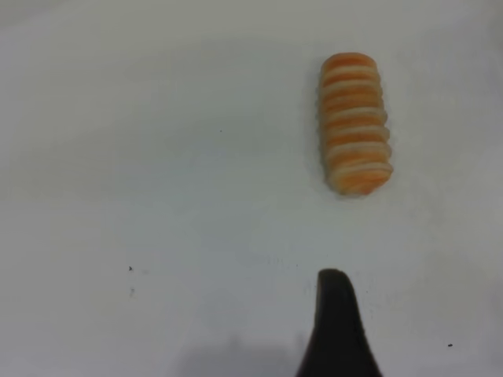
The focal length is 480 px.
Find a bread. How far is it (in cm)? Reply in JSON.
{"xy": [354, 117], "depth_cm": 45.8}
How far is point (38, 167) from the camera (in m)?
0.487
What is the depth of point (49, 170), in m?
0.486
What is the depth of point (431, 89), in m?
0.511
